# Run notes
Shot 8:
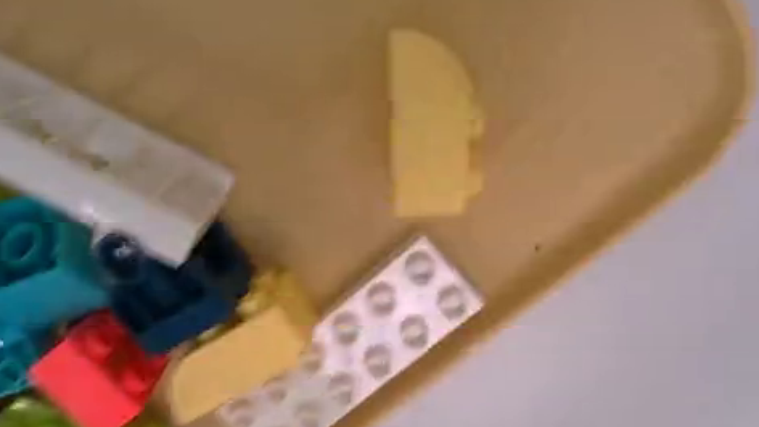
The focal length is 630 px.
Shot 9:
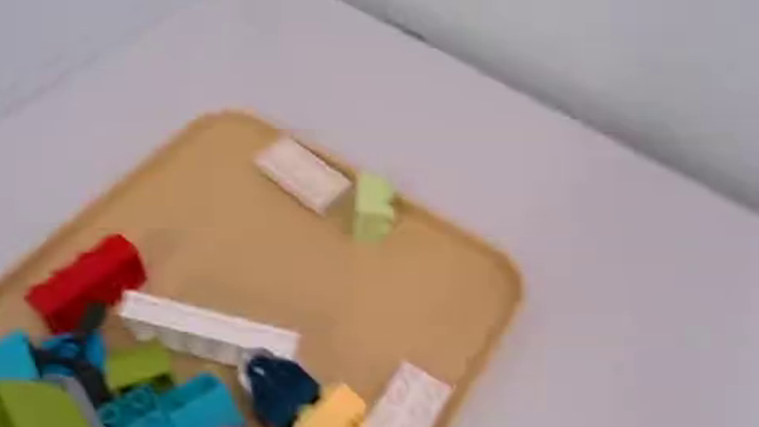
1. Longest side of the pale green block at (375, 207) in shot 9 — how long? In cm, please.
4.4 centimeters
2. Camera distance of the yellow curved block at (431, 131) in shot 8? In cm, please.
16.7 centimeters
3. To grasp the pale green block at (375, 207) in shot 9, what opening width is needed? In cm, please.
2.6 centimeters
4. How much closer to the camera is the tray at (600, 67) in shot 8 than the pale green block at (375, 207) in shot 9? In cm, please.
22.2 centimeters
